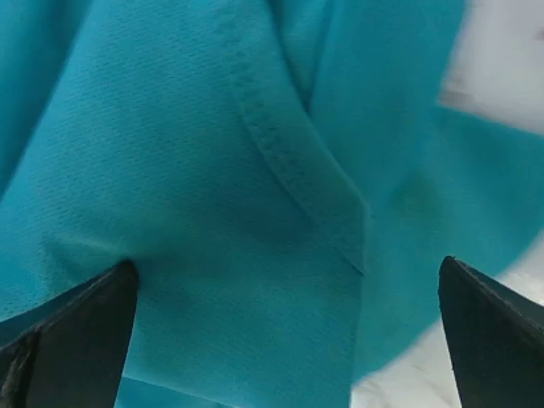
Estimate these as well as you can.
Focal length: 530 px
Relative to the camera, is the spot at pixel (536,113) nearer than the spot at pixel (163,249)? (yes/no) -> no
Depth of the spot at pixel (520,39) from the viewer, in cm? A rough figure will do. -> 18
Find the real distance, not the image one, between the spot at pixel (8,199) and the spot at pixel (163,249). I need it in cm. A rough figure will do. -> 4
